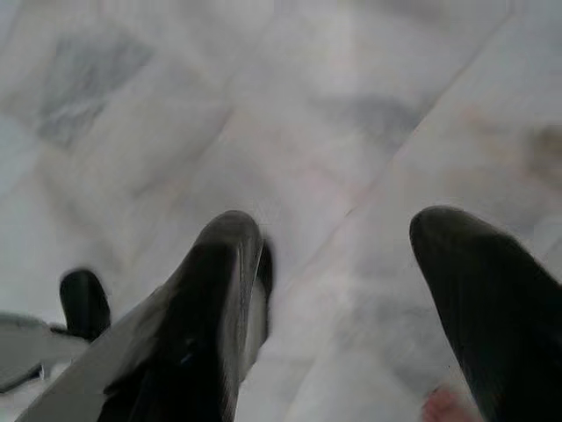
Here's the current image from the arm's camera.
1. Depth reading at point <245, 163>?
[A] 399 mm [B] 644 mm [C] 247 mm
B
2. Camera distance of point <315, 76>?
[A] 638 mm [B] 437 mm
A
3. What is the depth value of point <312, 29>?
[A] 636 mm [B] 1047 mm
A
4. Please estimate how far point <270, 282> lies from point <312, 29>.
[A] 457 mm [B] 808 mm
A
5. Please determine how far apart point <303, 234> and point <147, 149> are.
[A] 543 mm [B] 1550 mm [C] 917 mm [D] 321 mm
D
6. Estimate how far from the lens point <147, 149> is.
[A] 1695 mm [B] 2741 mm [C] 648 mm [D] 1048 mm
C
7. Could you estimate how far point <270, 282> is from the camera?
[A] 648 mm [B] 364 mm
A
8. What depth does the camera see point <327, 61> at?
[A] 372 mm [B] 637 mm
B
